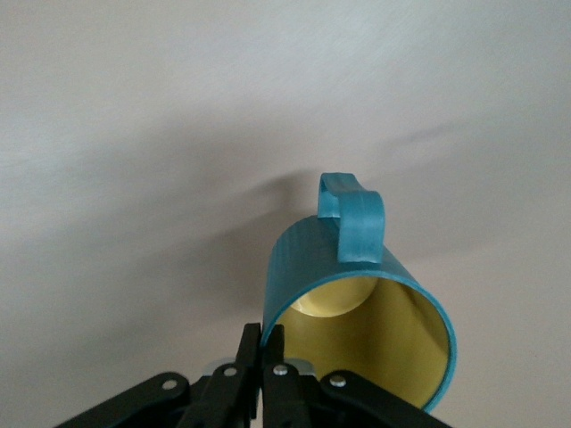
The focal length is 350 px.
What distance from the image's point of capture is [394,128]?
9.92 inches

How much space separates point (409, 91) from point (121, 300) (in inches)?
11.04

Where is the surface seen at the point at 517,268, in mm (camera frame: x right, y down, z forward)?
(198, 46, 295)

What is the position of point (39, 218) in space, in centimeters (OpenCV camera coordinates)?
(-19.1, 0.2, 26.3)

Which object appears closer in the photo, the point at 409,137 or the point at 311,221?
the point at 311,221

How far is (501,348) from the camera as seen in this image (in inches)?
12.69

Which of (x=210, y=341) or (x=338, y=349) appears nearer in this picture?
(x=338, y=349)

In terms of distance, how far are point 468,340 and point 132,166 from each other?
0.327 metres

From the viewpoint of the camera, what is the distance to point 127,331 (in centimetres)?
30.0

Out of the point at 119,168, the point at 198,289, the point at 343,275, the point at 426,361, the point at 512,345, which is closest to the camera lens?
the point at 343,275

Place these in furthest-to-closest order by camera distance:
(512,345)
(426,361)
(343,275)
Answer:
1. (512,345)
2. (426,361)
3. (343,275)

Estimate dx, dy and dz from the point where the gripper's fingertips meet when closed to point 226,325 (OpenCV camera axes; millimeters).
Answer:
(-43, 37, 138)

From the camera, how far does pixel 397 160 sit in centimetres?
26.0

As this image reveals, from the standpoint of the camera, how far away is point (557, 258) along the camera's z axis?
0.961 ft

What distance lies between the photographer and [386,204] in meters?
0.271

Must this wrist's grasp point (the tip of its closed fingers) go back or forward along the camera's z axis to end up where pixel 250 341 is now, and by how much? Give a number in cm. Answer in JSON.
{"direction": "back", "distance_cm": 2.2}

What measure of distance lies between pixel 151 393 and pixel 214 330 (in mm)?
206

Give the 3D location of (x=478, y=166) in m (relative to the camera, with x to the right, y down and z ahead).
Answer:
(0.147, -0.038, 0.264)

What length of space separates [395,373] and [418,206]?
0.144 m

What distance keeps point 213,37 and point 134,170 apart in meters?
0.110

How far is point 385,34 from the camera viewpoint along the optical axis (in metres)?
0.231

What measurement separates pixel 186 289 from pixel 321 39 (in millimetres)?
217

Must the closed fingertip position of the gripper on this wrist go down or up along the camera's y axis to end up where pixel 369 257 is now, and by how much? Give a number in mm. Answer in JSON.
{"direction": "up", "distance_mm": 44}

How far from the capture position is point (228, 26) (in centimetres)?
22.6

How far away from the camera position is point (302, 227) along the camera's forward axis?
0.189 meters

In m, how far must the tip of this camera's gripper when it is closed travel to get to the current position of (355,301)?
0.075

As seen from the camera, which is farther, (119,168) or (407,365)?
(119,168)
